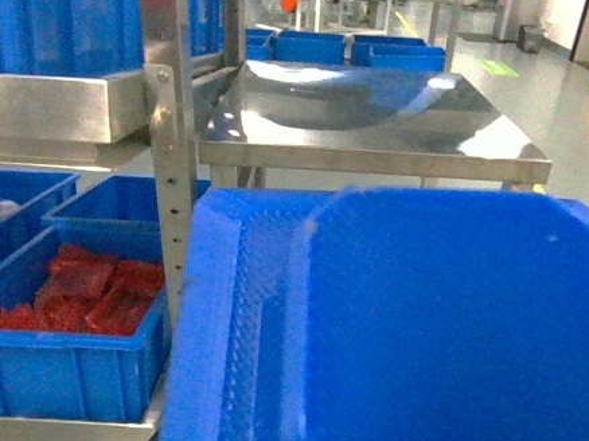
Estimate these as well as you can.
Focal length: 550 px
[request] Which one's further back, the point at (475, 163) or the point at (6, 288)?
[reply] The point at (6, 288).
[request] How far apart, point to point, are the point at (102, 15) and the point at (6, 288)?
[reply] 58.2 centimeters.
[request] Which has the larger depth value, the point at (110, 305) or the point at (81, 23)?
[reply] The point at (110, 305).
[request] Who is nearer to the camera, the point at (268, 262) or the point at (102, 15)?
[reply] The point at (268, 262).
